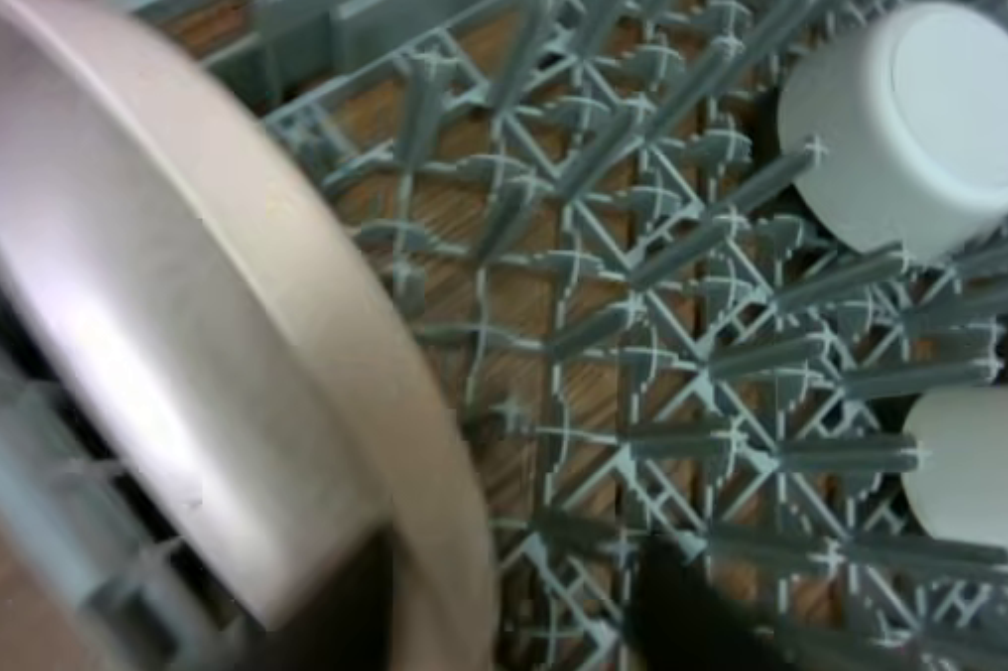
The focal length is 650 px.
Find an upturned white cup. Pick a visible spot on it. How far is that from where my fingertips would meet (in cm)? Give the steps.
Where the fingertips would meet: pixel (512, 555), depth ≈ 9.5 cm
Upturned white cup: pixel (917, 126), depth ≈ 25.3 cm
Ahead = object depth - fingertip depth = 25.3 - 9.5 = 15.8 cm
Right of the fingertips ≈ 16.0 cm
Down from the fingertips ≈ -11.1 cm
Total distance = √(ahead² + right² + down²) = √(15.8² + 16.0² + (-11.1)²) = 25.1 cm
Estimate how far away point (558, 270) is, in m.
0.29
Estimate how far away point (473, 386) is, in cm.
27.4
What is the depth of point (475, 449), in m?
0.27
